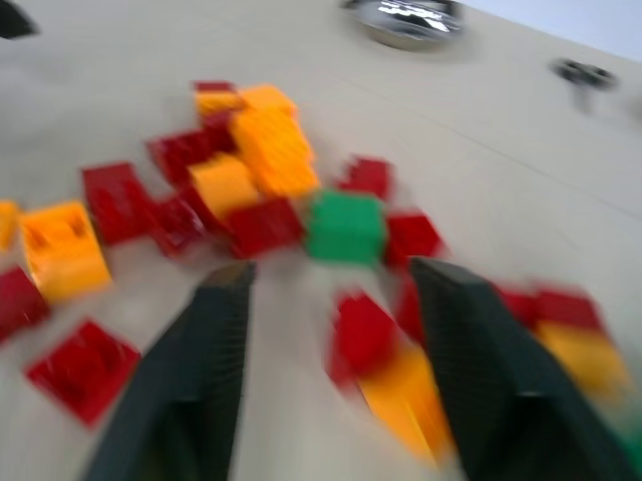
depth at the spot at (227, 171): 24.5 cm
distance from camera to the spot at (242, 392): 8.1 cm
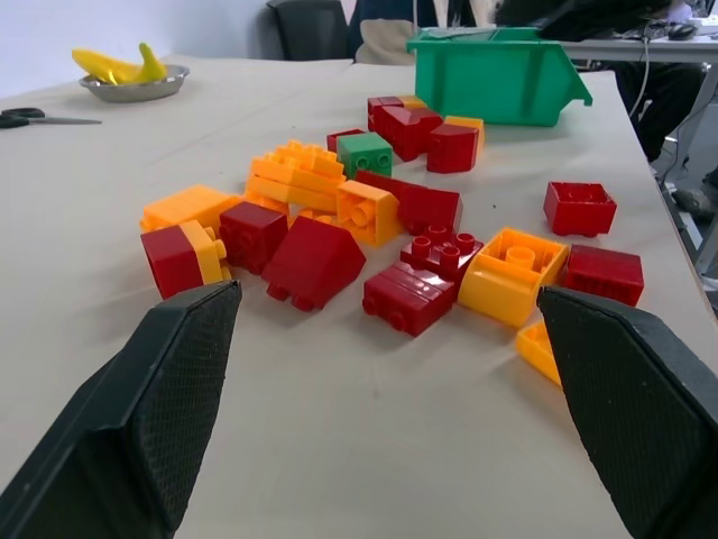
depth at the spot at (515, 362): 18.2 cm
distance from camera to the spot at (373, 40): 107.8 cm
